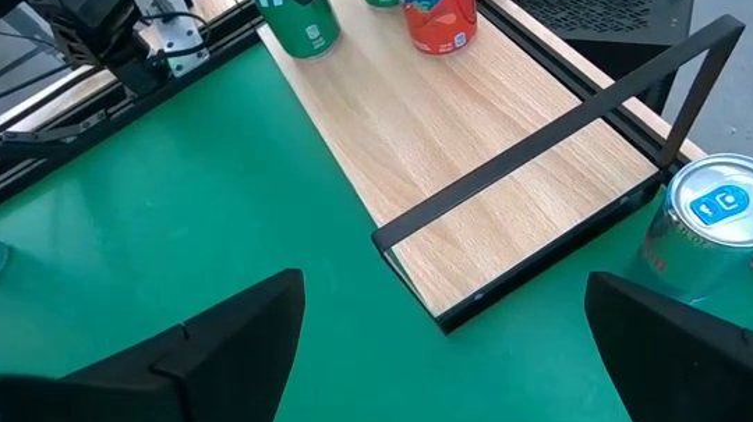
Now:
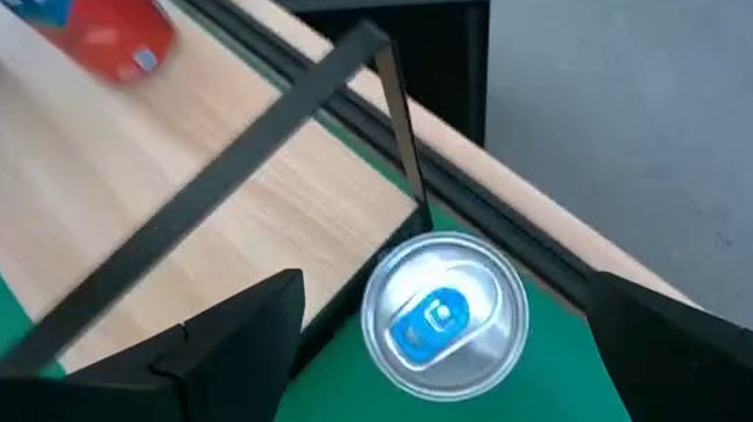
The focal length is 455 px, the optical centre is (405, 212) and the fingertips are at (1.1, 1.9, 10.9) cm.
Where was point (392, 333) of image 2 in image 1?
[690, 206]
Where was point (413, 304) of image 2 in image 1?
[707, 192]
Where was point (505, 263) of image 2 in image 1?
out of view
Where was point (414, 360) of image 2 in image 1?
[705, 222]
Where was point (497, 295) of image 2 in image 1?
out of view
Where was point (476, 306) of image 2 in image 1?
out of view
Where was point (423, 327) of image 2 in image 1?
[713, 205]
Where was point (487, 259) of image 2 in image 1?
out of view
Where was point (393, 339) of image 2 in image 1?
[691, 209]
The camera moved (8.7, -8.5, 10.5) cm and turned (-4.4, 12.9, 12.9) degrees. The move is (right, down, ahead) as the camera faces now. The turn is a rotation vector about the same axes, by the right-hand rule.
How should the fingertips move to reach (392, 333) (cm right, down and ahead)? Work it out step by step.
Same point in image 1: (690, 206)
Lens distortion: small
Corrected for the turn = (690, 206) rotated by (4.4, -12.9, -12.9) degrees = (554, 127)
Shift in y = 127 - 333 = -206 px
Pixels from centre = 127 - 212 = -85 px
Depth = (focal length * move down - pixels from centre * move ahead) / shift = (455 * (-8.5) - (-85) * 10.5) / (-206) = (-3867.5 - (-892.5)) / (-206) = -2975 / (-206) = 14.4 cm
Right of the camera = (x - centre x) * depth / focal length = (392 - 405) * 14.4 / 455 = -0.4 cm
Down from the camera = (y - centre y) * depth / focal length = (333 - 212) * 14.4 / 455 = 3.8 cm
From the fingertips = (right, down, depth) - fingertips = (-0.4, 3.8, 14.4) - (1.1, 1.9, 10.9) = (-1.5, 1.9, 3.5) cm
Between the fingers? no
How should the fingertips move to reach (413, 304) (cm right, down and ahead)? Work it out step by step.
Same point in image 1: (707, 192)
Lens distortion: small
Corrected for the turn = (707, 192) rotated by (4.4, -12.9, -12.9) degrees = (566, 111)
Shift in y = 111 - 304 = -193 px
Pixels from centre = 111 - 212 = -101 px
Depth = (focal length * move down - pixels from centre * move ahead) / shift = (455 * (-8.5) - (-101) * 10.5) / (-193) = (-3867.5 - (-1060.5)) / (-193) = -2807 / (-193) = 14.5 cm
Right of the camera = (x - centre x) * depth / focal length = (413 - 405) * 14.5 / 455 = 0.3 cm
Down from the camera = (y - centre y) * depth / focal length = (304 - 212) * 14.5 / 455 = 2.9 cm
From the fingertips = (right, down, depth) - fingertips = (0.3, 2.9, 14.5) - (1.1, 1.9, 10.9) = (-0.8, 1.0, 3.6) cm
Between the fingers? no
